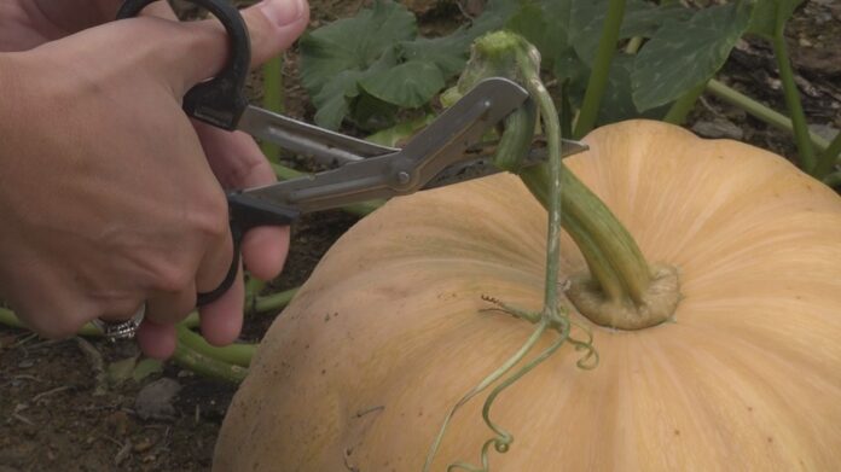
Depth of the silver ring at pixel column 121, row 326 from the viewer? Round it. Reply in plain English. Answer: The camera is 65 centimeters from the silver ring at pixel column 121, row 326.
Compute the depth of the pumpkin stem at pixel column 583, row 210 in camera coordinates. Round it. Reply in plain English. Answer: Around 64 centimeters.
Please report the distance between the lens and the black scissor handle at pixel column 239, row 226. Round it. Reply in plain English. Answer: 66 centimeters from the camera.
